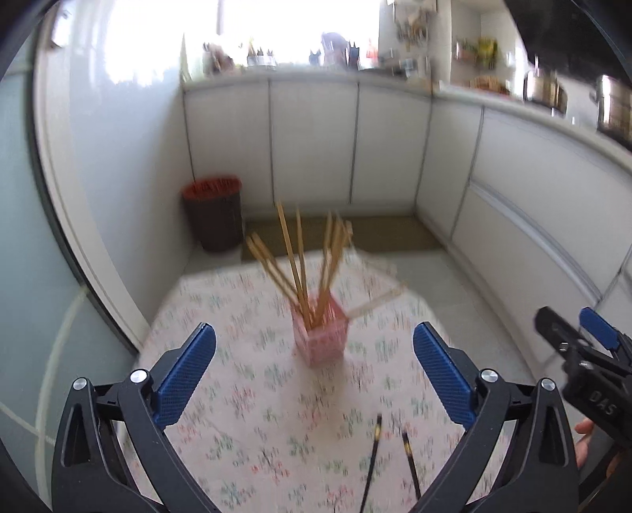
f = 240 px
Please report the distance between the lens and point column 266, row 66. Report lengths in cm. 112.3 cm.
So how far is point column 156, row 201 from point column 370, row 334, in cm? 78.8 cm.
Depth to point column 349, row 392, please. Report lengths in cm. 35.0 cm.
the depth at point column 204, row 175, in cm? 107.2 cm.
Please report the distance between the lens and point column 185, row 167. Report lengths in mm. 946 mm.
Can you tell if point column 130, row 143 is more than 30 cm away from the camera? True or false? True.
